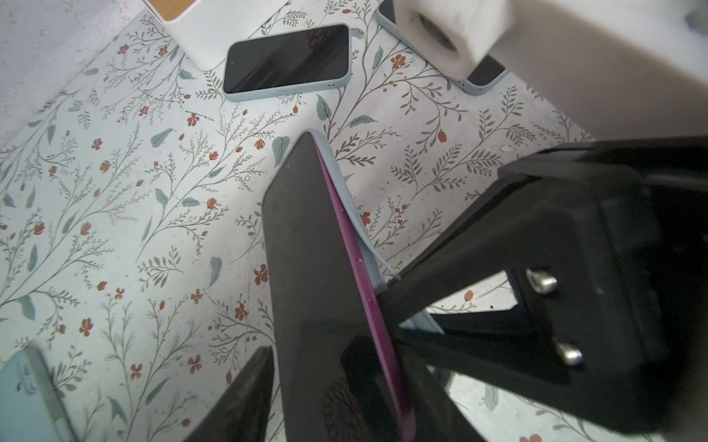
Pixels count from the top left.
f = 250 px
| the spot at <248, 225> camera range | 24.3 cm |
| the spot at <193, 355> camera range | 22.2 cm |
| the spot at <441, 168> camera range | 21.7 cm |
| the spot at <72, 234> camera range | 29.1 cm |
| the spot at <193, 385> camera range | 21.5 cm |
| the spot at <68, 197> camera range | 30.9 cm |
